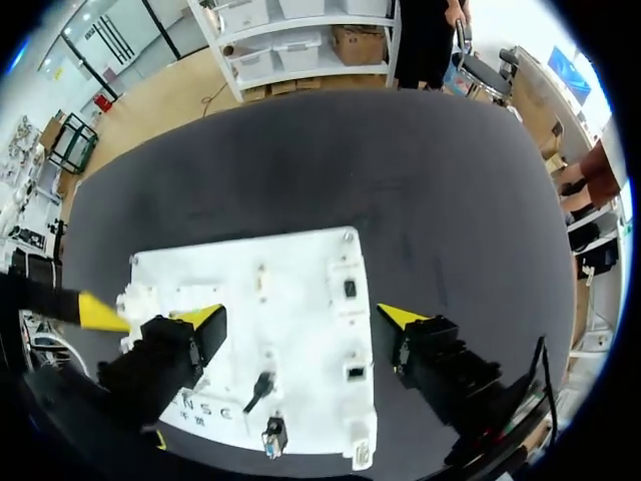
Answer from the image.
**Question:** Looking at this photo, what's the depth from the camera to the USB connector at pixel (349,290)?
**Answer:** 16.3 centimetres

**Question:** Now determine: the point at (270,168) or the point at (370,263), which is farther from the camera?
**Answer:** the point at (270,168)

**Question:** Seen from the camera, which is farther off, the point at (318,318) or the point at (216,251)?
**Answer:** the point at (216,251)

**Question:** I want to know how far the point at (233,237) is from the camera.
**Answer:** 21.7 centimetres

